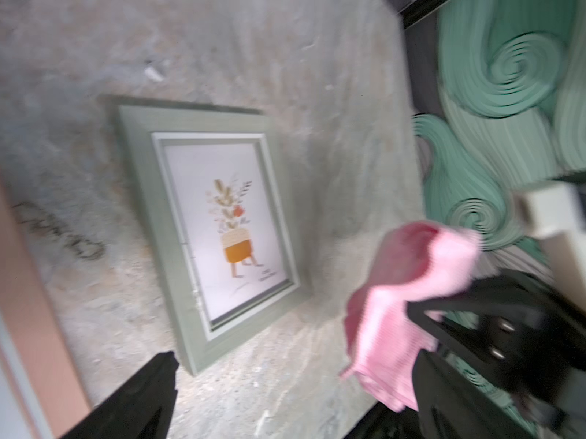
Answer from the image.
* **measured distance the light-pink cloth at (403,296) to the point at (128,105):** 253 mm.
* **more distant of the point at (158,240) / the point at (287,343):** The point at (287,343).
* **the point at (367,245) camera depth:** 386 mm.
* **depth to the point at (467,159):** 571 mm.
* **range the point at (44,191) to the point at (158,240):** 71 mm.
